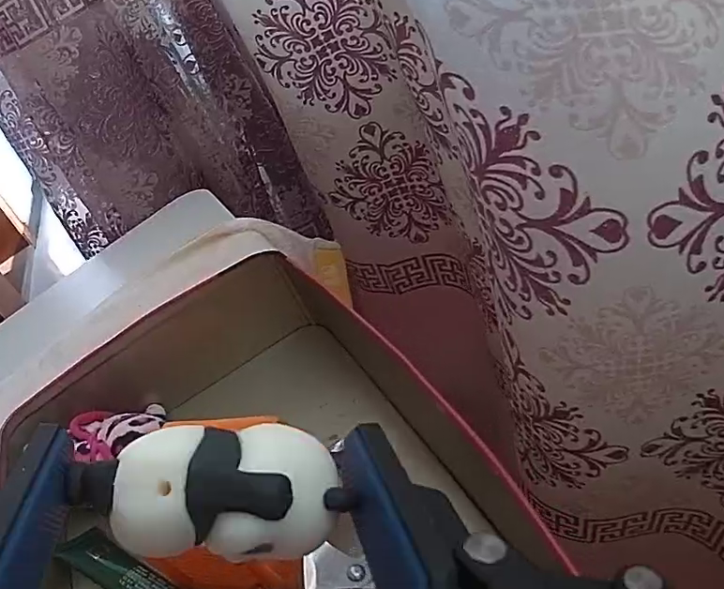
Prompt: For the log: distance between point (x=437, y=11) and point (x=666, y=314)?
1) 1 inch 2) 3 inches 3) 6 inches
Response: 3)

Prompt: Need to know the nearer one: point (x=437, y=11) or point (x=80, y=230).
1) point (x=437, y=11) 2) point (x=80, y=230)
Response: 1)

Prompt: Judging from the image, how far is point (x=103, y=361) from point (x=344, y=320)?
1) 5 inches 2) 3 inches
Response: 1)

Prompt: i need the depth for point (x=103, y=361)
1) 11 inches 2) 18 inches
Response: 1)

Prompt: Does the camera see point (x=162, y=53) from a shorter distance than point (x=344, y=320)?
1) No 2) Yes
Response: 1)

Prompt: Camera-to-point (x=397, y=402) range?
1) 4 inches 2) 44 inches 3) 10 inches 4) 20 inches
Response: 3)

